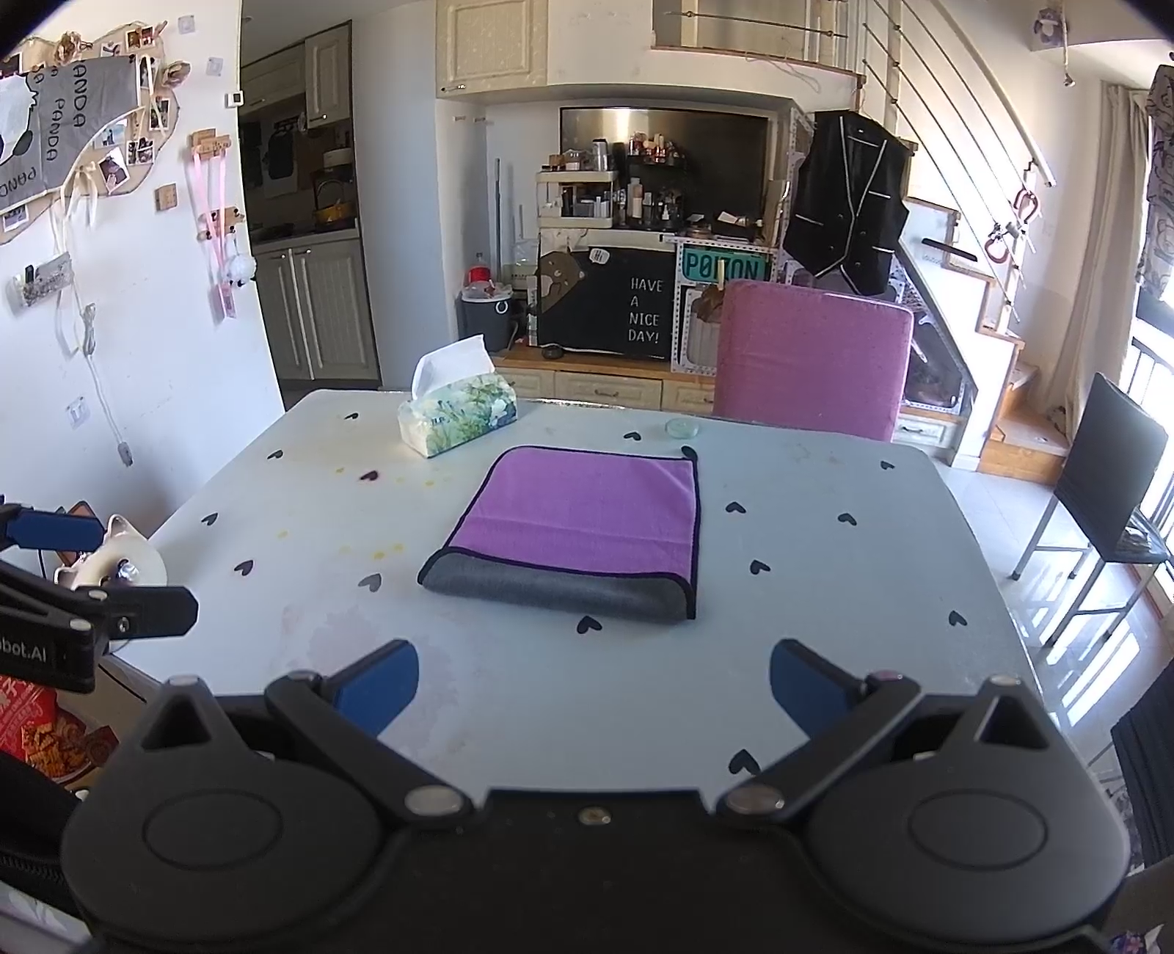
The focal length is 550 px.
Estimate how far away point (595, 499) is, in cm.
72.1
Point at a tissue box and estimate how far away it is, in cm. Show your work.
Location: (467, 409)
Edge pixels: (401, 436), (512, 389)
Size in pixels = sqrt((512 - 401)**2 + (436 - 389)**2) = 121 px
Actual size ~ 19.3 cm
Distance = focal length * actual size / size in pixels = 550 * 19.3 / 121 = 87.7 cm
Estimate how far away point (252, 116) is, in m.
1.987
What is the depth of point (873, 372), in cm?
190.9
